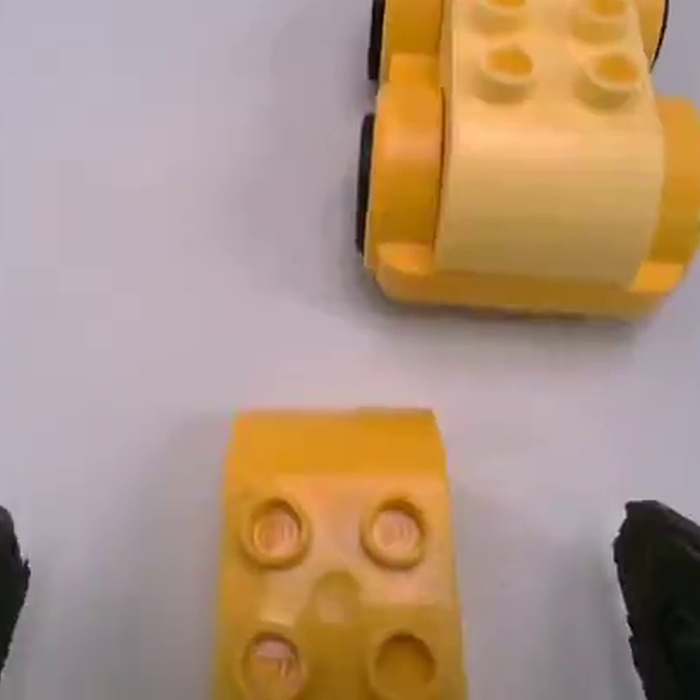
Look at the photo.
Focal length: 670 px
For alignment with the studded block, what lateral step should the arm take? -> right 2 millimetres
